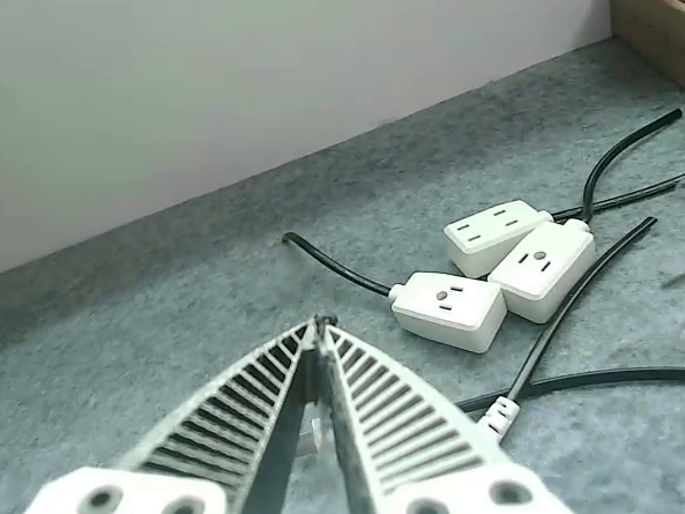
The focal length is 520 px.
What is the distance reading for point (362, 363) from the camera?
0.10m

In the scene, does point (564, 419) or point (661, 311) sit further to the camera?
point (661, 311)

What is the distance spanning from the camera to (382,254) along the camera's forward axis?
32.2 centimetres

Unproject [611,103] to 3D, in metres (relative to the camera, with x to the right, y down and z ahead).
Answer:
(0.183, -0.104, 0.356)

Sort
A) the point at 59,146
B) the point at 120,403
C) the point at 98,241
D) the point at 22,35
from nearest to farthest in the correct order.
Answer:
the point at 120,403, the point at 22,35, the point at 59,146, the point at 98,241

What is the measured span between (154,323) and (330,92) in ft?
0.76

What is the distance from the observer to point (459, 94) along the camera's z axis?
444 mm

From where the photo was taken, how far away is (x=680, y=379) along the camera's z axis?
20.1 centimetres

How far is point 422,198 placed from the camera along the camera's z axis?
1.156 feet

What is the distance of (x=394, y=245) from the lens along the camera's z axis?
325 mm

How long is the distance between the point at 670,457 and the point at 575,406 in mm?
35

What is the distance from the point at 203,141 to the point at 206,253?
11.0 centimetres

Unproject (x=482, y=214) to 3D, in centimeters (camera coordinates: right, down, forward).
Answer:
(7.6, -2.3, 28.4)

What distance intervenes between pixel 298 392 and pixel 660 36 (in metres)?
0.37

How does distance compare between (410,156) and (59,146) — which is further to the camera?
(59,146)

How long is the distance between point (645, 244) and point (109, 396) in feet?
1.01

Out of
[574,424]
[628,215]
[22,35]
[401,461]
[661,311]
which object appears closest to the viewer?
[401,461]

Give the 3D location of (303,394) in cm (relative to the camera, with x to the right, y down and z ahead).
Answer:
(-0.8, 3.0, 11.2)

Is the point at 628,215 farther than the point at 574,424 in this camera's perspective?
Yes

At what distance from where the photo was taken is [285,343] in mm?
113

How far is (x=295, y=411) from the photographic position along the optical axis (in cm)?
10.6

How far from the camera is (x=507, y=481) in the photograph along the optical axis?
73 millimetres

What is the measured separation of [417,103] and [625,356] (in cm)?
29.1
